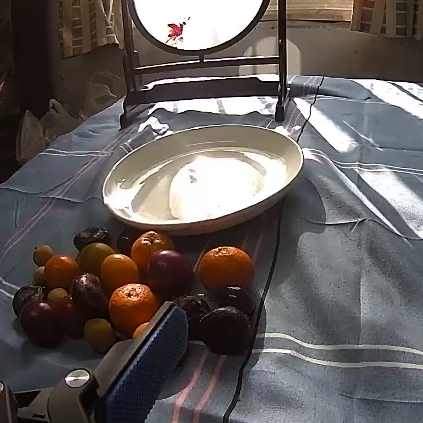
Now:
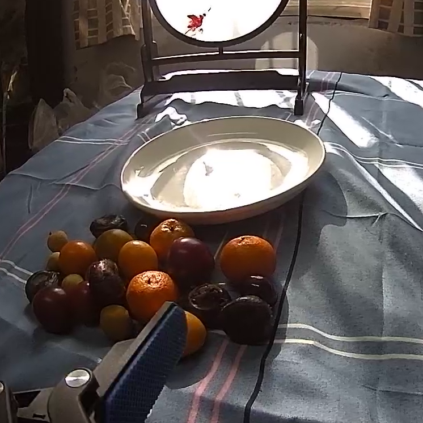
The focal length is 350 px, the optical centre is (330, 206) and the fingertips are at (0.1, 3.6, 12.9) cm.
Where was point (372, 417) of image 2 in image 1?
out of view
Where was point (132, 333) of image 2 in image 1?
[124, 339]
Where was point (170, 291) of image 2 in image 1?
[150, 303]
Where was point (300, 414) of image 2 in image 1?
out of view
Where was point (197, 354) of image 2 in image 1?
[178, 364]
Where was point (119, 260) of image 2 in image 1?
[101, 274]
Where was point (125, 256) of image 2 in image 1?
[106, 270]
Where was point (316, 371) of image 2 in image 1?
[292, 380]
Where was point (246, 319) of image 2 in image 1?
[224, 330]
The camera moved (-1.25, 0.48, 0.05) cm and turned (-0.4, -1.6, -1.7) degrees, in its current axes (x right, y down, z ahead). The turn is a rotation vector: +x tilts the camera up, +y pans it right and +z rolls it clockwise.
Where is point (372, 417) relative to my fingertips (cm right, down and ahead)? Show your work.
Match in image 1: out of view, so can't triangulate
Depth ≈ 17.4 cm
Right of the camera ≈ 2.4 cm
Down from the camera ≈ 12.2 cm
Offset = (right, down, depth) − fingertips = (2.4, 12.2, 17.4) − (0.1, 3.6, 12.9) = (2.3, 8.6, 4.5) cm
Between the fingers? no
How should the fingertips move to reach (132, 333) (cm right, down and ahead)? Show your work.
Match in image 1: (124, 339)
Lens distortion: too large to triangulate
Depth ≈ 22.1 cm
Right of the camera ≈ -15.0 cm
Down from the camera ≈ 9.7 cm
Offset = (right, down, depth) − fingertips = (-15.0, 9.7, 22.1) − (0.1, 3.6, 12.9) = (-15.1, 6.1, 9.2) cm
Between the fingers? no
